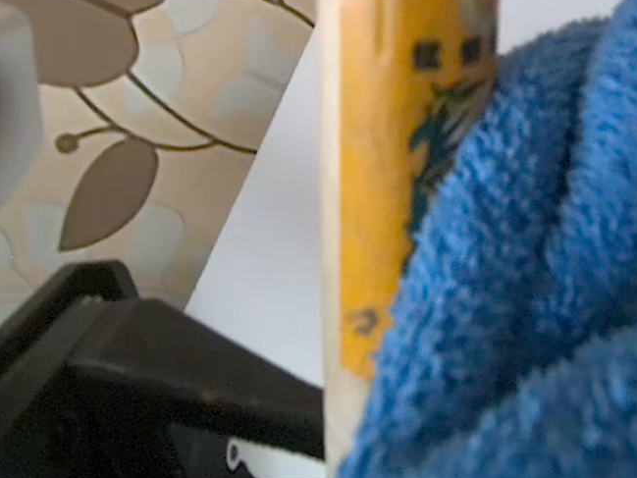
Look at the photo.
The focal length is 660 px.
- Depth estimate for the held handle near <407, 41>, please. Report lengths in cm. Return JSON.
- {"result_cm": 6.6}
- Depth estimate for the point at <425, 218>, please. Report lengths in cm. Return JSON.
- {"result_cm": 7.4}
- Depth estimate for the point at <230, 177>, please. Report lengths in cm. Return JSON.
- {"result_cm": 73.1}
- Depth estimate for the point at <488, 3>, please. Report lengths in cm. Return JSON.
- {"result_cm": 6.5}
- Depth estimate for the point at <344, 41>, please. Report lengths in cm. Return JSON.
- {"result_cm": 6.9}
